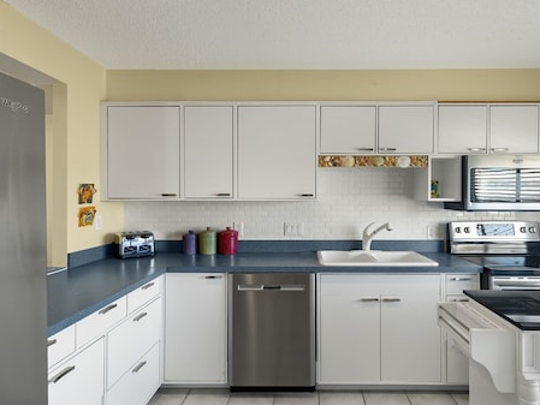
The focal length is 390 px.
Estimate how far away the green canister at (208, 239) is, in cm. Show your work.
Opposite edges: (207, 227), (207, 255)
Real size ≈ 23.7 cm
Size in the image = 255 - 227 = 28 px
Depth = focal length · real size / size in the image = 390 · 23.7 / 28 = 330.1 cm
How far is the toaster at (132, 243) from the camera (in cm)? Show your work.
Opposite edges: (114, 245), (155, 241)
Real size ≈ 33.1 cm
Size in the image = √((155 - 114)² + (245 - 241)²) = 41 px
Depth = focal length · real size / size in the image = 390 · 33.1 / 41 = 314.9 cm
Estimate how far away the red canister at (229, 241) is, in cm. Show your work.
Opposite edges: (228, 227), (228, 255)
Real size ≈ 24.0 cm
Size in the image = 255 - 227 = 28 px
Depth = focal length · real size / size in the image = 390 · 24.0 / 28 = 334.3 cm
